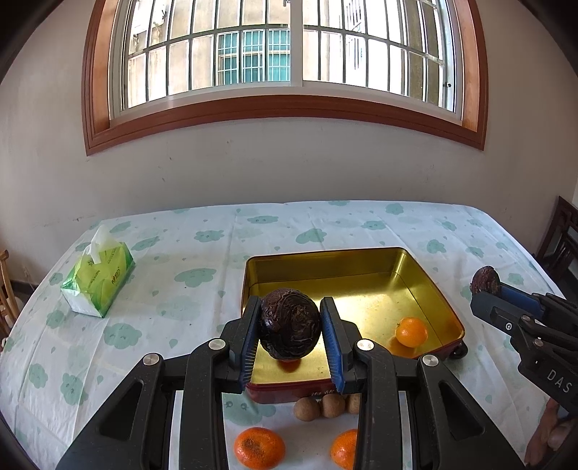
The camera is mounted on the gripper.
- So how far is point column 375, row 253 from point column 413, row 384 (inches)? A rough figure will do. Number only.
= 11
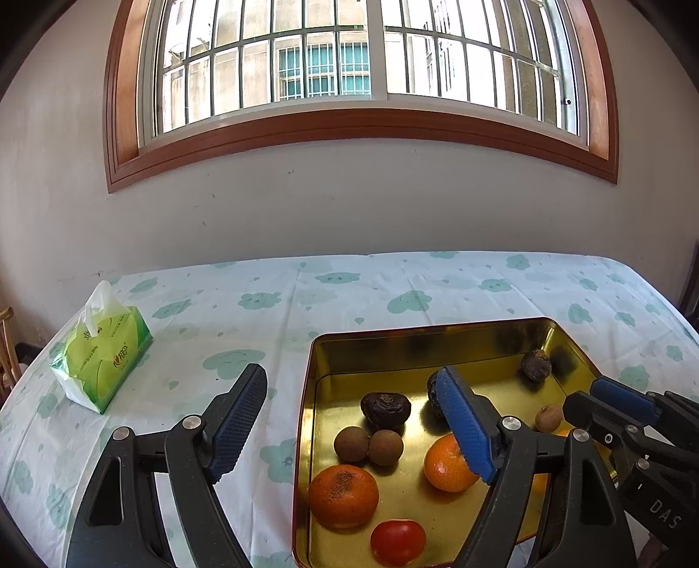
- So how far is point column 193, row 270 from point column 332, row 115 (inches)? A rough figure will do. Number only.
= 17
